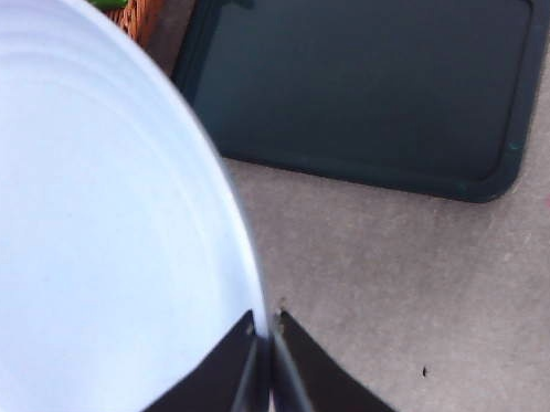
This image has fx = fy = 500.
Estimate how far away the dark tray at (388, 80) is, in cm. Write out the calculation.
Physical size ≈ 26.9 cm
Opposite edges: (185, 37), (534, 96)
Size in pixels = √((534 − 185)² + (96 − 37)²) = 354 px
Distance from the camera = focal length × physical size ÷ size in pixels = 500 × 26.9 ÷ 354 = 38.0 cm
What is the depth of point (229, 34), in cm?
41.1
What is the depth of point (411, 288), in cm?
32.8
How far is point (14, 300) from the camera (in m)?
0.190
